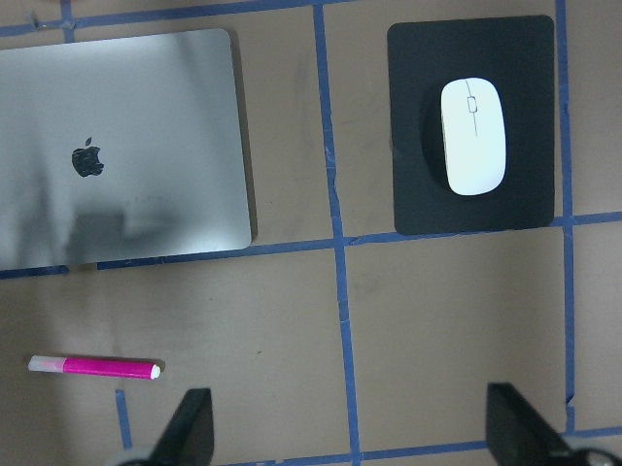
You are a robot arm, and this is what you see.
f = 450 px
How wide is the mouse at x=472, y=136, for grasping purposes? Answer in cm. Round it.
6cm

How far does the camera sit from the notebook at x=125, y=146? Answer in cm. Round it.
44cm

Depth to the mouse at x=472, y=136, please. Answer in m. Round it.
0.43m

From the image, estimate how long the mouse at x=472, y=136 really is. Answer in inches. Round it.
4in

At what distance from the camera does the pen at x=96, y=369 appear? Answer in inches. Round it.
18in

